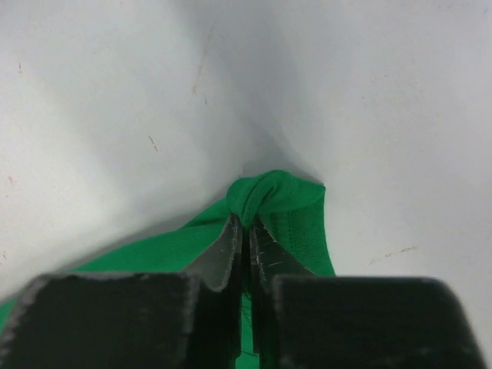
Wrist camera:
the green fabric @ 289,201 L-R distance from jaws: Right: 0.021 metres.
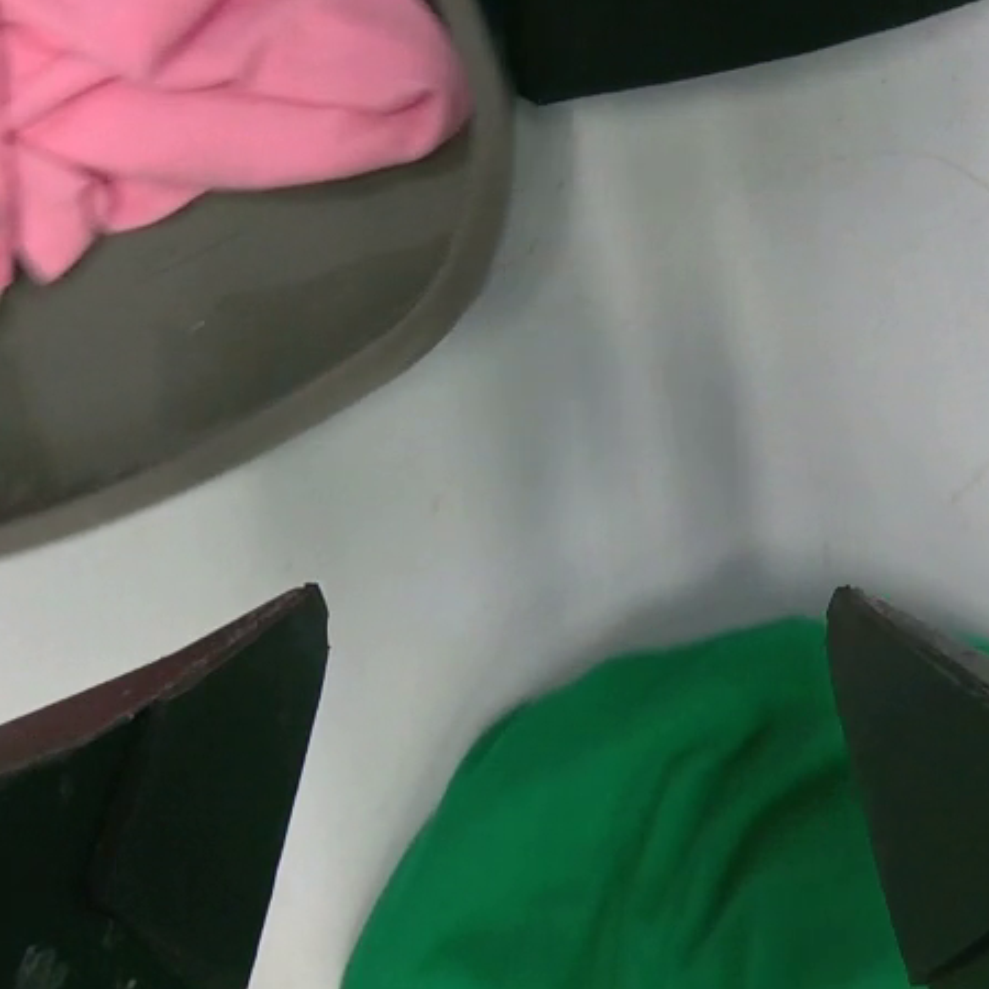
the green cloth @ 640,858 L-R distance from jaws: Right: 0.019 metres.
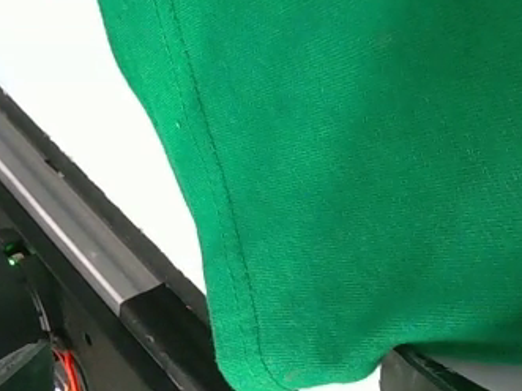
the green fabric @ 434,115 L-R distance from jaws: Right: 0.041 metres.
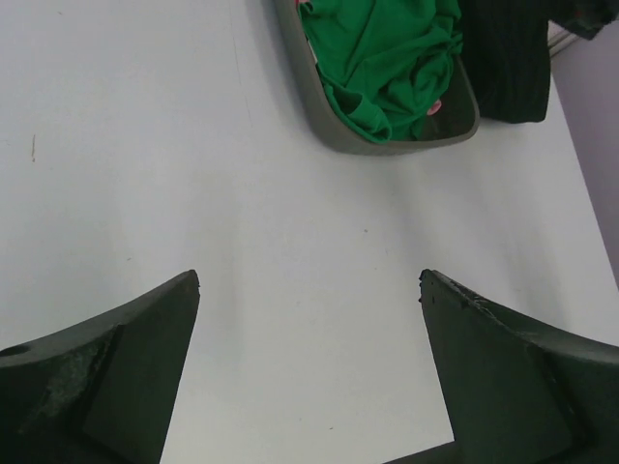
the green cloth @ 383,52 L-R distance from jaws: Right: 0.095 metres.
